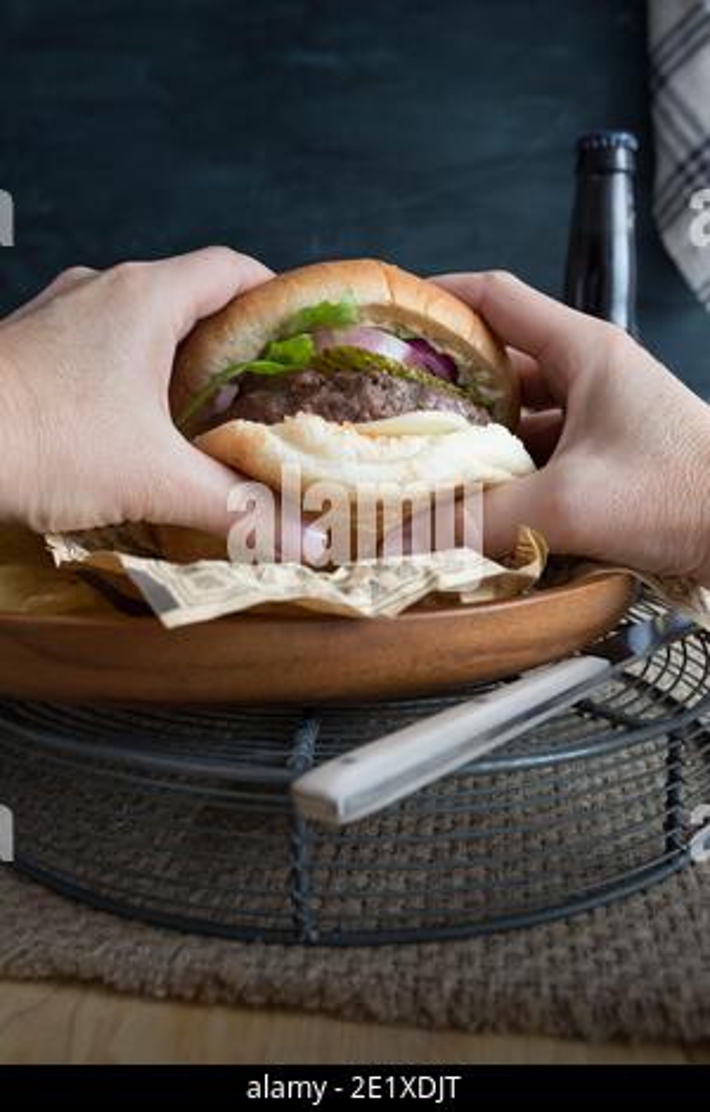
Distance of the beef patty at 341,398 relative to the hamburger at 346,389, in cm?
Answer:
0.5 centimeters
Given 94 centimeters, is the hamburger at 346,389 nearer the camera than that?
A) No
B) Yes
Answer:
B
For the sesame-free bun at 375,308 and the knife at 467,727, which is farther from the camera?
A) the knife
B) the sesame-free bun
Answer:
B
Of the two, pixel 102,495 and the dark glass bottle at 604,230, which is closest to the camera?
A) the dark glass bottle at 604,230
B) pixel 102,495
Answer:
B
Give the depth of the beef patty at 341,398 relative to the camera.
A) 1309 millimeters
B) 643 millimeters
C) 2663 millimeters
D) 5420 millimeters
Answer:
B
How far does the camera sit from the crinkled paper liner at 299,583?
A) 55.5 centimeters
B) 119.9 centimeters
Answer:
A
